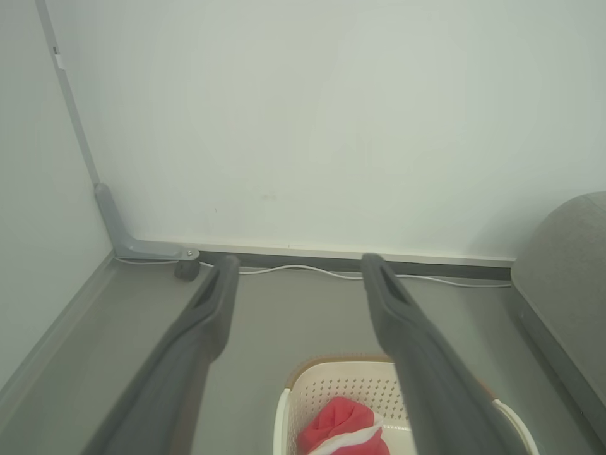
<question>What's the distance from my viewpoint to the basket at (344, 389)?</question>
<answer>19.1 in</answer>
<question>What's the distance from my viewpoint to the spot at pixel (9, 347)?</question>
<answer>19.1 in</answer>
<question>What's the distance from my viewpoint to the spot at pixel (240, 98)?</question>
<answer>24.7 in</answer>
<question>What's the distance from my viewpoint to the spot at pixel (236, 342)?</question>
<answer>25.6 in</answer>
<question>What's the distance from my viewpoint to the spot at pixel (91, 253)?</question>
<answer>27.5 in</answer>
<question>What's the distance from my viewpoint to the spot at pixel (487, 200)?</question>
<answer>28.9 in</answer>
